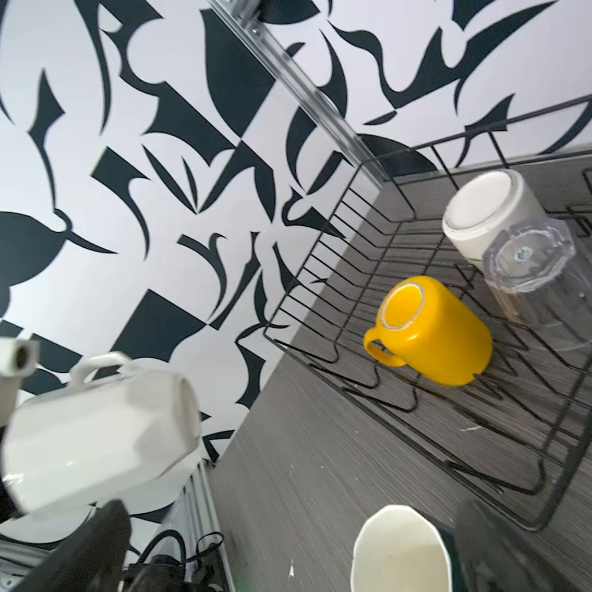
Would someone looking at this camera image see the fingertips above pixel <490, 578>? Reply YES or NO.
YES.

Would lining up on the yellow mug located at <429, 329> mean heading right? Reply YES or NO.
YES.

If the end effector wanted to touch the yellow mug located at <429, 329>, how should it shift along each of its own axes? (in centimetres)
right 11.9, down 6.8, forward 22.3

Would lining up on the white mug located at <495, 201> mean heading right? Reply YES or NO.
YES.

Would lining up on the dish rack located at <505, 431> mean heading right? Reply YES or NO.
YES.

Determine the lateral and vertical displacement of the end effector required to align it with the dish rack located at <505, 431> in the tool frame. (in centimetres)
right 19.9, down 15.7

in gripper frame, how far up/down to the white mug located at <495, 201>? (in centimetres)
up 2.9

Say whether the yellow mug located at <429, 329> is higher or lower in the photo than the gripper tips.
Higher.

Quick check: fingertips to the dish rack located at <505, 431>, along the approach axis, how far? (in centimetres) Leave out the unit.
19.6

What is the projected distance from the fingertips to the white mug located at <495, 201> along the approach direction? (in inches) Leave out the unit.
11.3

